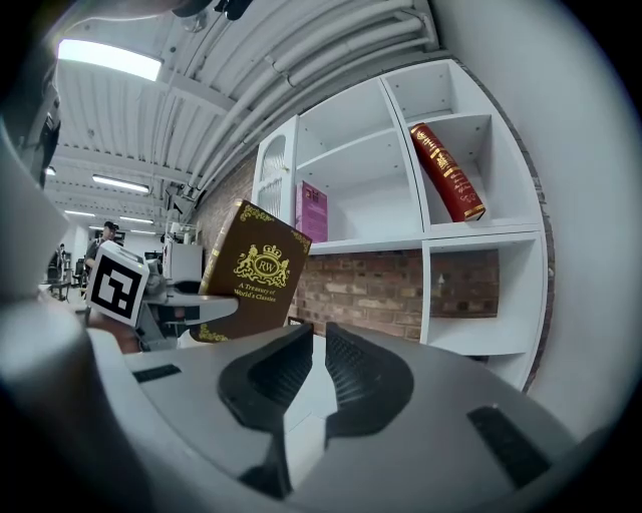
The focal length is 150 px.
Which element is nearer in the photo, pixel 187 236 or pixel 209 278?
pixel 209 278

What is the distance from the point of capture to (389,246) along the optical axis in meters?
0.45

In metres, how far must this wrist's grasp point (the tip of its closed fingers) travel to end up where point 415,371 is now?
0.07

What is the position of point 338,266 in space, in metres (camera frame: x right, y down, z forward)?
(0.087, 0.071, 0.762)

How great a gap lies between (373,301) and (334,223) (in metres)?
0.40

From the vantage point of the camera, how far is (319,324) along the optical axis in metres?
0.80

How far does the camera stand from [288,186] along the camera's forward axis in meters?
0.54

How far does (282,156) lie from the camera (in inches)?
23.61

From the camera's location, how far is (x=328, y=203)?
739 mm

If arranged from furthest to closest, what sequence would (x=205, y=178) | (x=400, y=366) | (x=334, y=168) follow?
1. (x=205, y=178)
2. (x=334, y=168)
3. (x=400, y=366)

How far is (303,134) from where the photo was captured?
60.7 centimetres

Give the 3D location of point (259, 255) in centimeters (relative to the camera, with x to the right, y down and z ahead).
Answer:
(-9.7, 0.6, 22.7)

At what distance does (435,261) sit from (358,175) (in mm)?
465

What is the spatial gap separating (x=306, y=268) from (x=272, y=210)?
1.322 ft

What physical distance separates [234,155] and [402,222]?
2.05 metres

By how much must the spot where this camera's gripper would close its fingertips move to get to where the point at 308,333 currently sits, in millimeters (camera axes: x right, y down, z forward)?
(-2, 4, -9)

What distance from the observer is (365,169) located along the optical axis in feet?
1.78

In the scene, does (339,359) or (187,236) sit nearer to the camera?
(339,359)

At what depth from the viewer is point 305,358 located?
95 mm

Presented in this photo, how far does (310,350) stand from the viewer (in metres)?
0.10

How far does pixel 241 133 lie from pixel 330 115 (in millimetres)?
1225

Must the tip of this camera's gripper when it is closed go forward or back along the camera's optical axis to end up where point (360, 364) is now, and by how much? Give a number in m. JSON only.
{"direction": "back", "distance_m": 0.037}

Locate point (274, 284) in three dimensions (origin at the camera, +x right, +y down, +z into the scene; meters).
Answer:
(-0.080, 0.055, 0.249)

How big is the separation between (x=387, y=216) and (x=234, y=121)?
1.85 meters

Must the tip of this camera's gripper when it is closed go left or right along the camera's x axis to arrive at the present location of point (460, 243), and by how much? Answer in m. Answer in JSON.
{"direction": "right", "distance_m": 0.302}

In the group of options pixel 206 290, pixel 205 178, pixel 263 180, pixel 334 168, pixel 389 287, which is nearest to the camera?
pixel 206 290

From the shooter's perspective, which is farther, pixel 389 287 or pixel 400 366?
pixel 389 287
